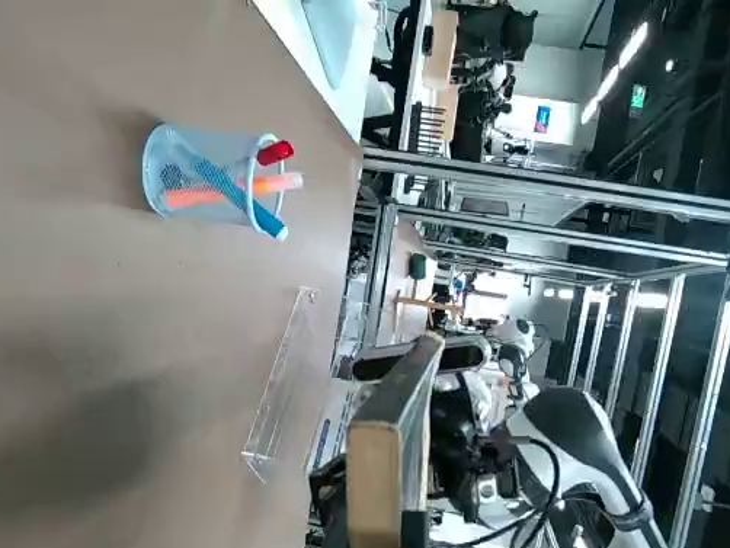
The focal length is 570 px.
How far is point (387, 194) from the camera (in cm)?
194.6
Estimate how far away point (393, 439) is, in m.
0.12
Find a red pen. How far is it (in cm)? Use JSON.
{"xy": [279, 151], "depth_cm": 47.2}
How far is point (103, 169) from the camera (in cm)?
43.7
